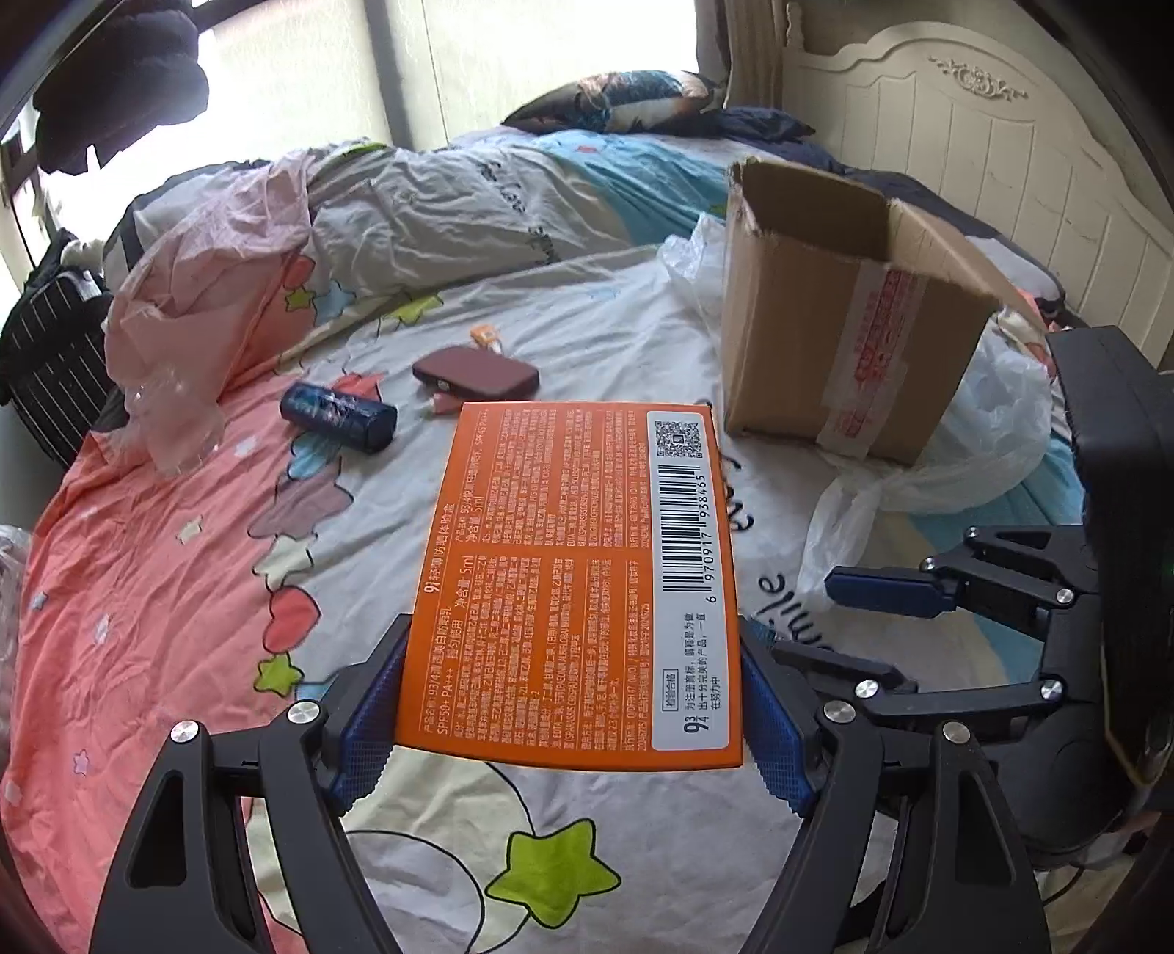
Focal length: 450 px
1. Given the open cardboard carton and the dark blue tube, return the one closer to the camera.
open cardboard carton
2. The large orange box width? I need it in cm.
7.3
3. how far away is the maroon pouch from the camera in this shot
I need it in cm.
34.1
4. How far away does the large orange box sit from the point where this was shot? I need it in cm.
10.0
